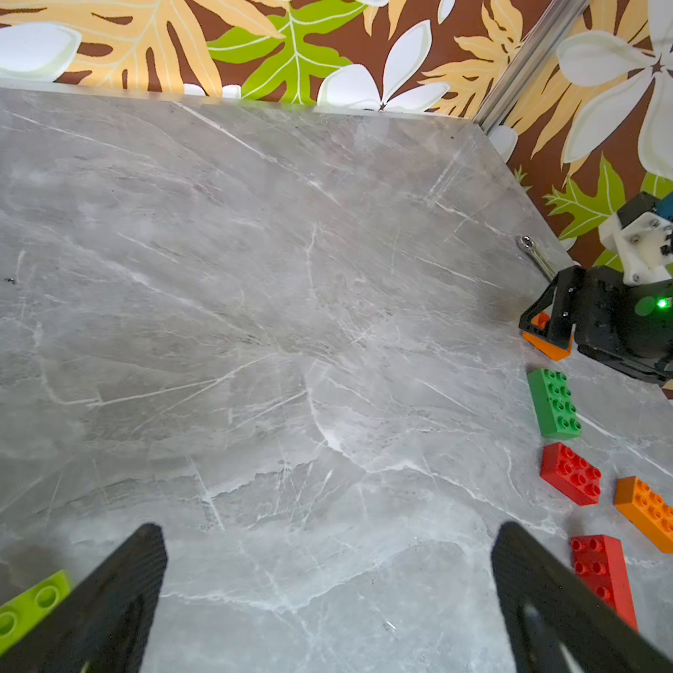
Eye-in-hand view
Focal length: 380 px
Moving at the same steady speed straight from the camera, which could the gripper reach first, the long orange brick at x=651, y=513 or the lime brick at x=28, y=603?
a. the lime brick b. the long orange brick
a
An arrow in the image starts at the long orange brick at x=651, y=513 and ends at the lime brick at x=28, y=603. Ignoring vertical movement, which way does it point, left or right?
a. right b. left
b
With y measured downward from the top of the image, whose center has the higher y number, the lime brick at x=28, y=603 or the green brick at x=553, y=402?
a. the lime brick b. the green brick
a
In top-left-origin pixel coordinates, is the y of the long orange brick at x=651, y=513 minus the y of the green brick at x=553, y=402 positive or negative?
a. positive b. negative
a
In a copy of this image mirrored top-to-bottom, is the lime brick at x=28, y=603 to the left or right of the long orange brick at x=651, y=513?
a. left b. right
a
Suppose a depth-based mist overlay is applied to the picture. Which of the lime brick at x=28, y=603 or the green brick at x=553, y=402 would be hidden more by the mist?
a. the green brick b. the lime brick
a
